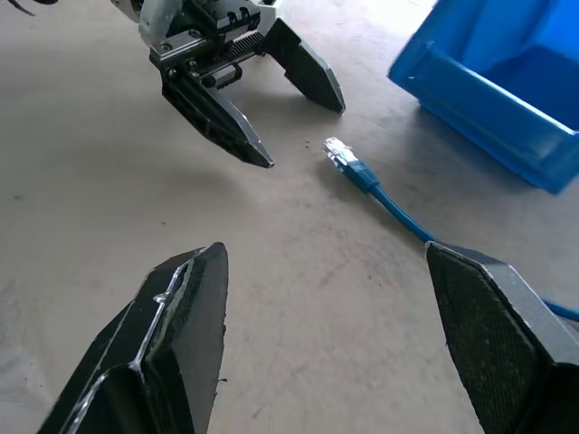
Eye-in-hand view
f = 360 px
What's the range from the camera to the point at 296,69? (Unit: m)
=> 0.251 metres
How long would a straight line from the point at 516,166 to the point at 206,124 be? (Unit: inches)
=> 7.0 inches
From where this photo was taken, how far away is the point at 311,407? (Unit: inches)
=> 5.4 inches
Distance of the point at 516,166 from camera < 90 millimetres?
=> no
